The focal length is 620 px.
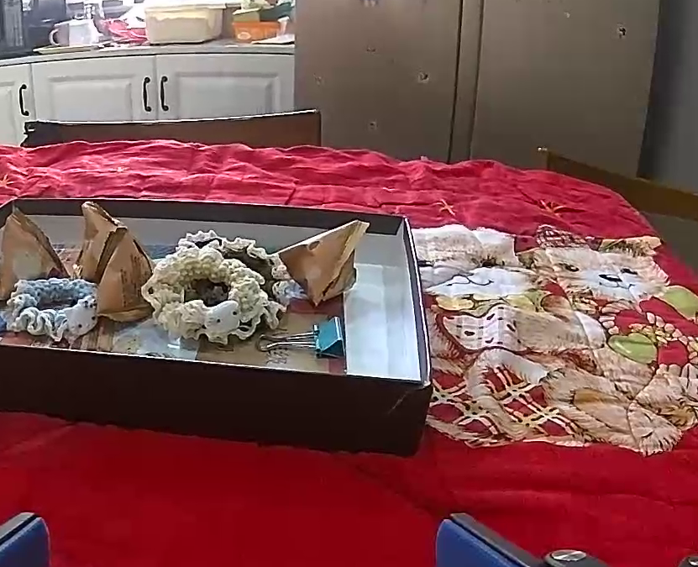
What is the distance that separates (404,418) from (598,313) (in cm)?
23.2

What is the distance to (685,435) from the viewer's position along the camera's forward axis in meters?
0.318

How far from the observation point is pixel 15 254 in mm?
375

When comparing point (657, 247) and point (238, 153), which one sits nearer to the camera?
point (657, 247)

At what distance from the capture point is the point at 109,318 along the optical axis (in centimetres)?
36.8

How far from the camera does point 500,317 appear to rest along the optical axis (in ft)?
1.303

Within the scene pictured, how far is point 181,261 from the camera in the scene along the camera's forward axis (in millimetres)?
364

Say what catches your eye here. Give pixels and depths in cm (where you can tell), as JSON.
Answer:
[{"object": "shallow black box", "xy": [148, 396], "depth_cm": 27.8}, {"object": "blue crocheted scrunchie", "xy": [50, 301]}, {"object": "cream scrunchie", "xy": [212, 291]}]

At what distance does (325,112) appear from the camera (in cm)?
152.3

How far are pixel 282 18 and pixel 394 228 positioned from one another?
1.680 m

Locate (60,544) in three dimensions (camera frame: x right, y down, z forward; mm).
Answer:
(-114, 104, 217)

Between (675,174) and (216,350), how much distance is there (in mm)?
1447

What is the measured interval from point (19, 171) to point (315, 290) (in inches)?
17.66

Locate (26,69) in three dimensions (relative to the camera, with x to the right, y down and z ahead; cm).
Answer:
(-103.7, -75.5, 181.7)

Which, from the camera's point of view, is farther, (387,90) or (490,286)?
(387,90)

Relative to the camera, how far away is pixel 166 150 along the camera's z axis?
2.260ft

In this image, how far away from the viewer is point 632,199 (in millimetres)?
831

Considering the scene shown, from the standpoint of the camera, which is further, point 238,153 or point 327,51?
point 327,51
